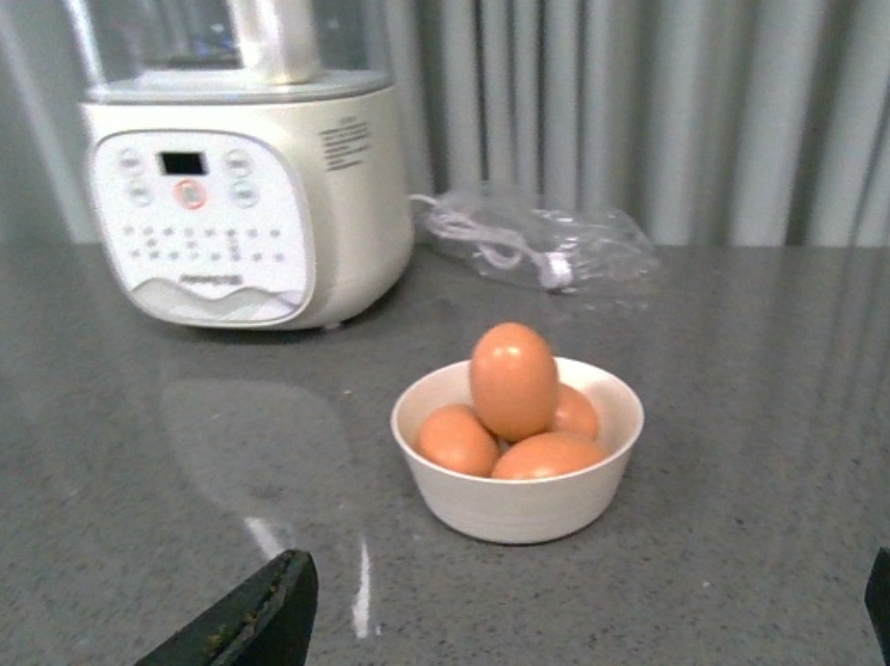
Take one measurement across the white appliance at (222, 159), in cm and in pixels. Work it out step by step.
Actual span ≈ 21.3 cm
Opposite edges: (90, 177), (400, 135)
Apparent span = √((400 - 90)² + (177 - 135)²) = 313 px
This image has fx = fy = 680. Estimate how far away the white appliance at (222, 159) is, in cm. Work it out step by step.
Distance = focal length × actual span / apparent span = 680 × 21.3 / 313 = 46.3 cm
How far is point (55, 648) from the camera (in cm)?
26.3
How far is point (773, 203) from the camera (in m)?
0.700
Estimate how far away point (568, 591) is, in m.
0.287
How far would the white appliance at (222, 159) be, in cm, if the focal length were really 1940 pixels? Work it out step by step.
Distance = focal length × actual span / apparent span = 1940 × 21.3 / 313 = 132.0 cm
